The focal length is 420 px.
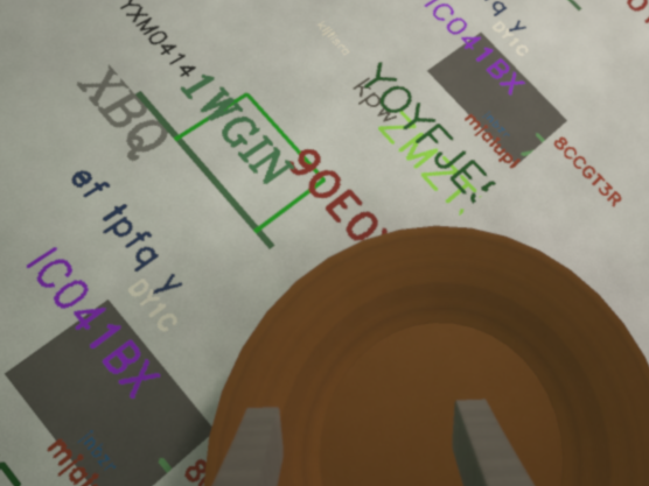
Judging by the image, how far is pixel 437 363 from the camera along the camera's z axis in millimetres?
175

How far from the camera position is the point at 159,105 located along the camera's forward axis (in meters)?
0.208

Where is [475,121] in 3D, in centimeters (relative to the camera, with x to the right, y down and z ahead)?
(8.1, -6.4, 21.4)

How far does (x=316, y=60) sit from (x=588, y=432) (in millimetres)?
219

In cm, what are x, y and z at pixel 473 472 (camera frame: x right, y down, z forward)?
(2.8, 4.2, 7.2)

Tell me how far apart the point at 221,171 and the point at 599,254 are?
19.1cm

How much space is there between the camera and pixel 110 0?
222mm

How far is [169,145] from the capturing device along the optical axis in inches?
7.97

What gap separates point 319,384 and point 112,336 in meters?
0.086

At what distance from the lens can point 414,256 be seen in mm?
174

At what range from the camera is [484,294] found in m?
0.178

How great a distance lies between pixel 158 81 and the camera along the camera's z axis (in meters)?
0.211

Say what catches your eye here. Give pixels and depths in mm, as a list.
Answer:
- plate (432, 346): 177 mm

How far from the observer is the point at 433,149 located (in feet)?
0.683
